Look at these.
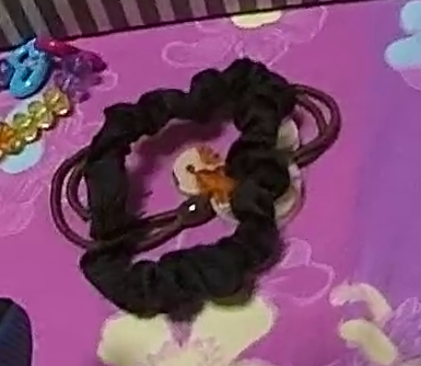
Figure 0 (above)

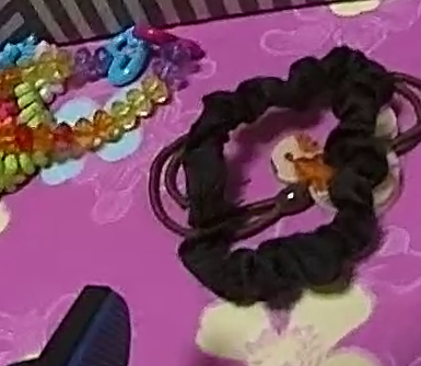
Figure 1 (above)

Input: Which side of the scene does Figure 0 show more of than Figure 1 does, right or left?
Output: Right.
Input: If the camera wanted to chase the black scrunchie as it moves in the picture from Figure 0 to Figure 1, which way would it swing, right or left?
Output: Right.
